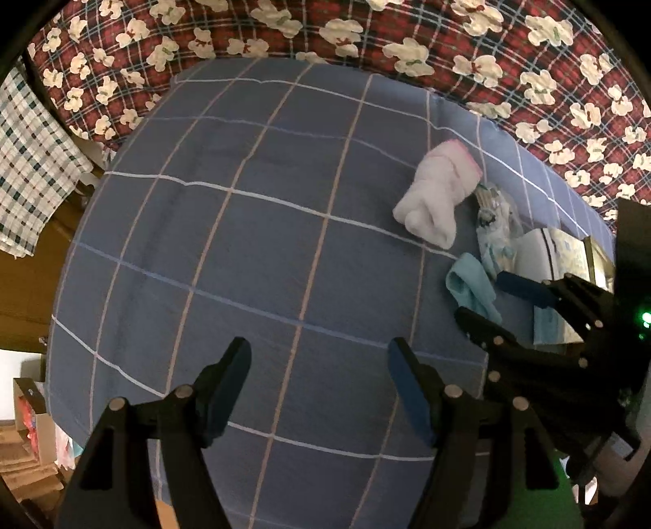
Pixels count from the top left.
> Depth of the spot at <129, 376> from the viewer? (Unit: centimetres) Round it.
16 centimetres
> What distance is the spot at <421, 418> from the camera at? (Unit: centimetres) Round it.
7 centimetres
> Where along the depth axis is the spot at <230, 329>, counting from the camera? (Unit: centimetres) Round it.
18 centimetres
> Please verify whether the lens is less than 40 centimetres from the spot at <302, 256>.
Yes
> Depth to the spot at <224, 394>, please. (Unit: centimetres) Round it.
8 centimetres
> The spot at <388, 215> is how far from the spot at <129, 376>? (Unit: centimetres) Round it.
27 centimetres
